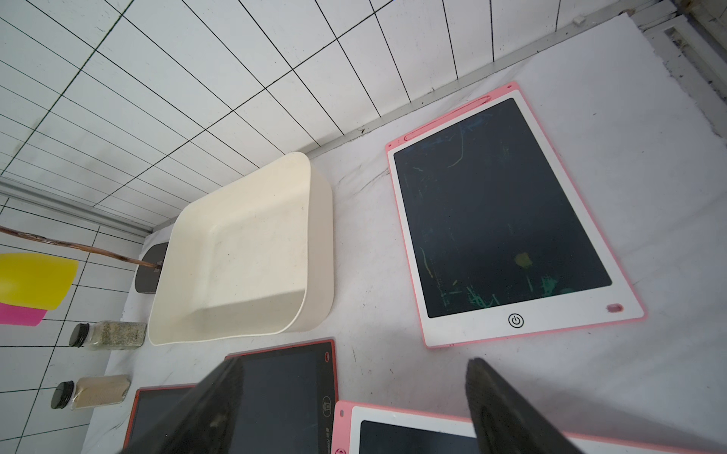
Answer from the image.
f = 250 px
Looking at this photo, what's the depth of the top pink-framed writing tablet seen at <513, 265>? Roughly is fine. Reply in plain English. -> Its depth is about 11 inches.
